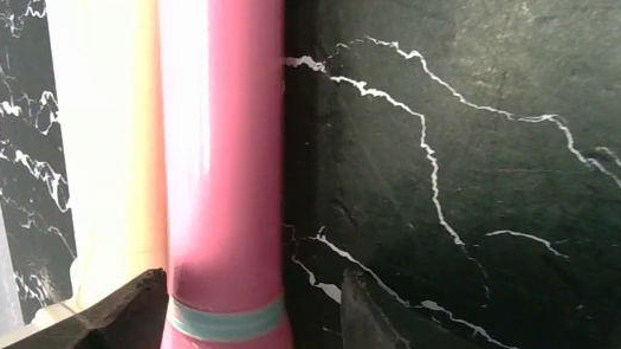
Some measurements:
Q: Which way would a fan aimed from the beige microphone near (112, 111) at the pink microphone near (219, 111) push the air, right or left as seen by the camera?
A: right
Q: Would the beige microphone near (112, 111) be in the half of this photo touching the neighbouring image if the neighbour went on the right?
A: no
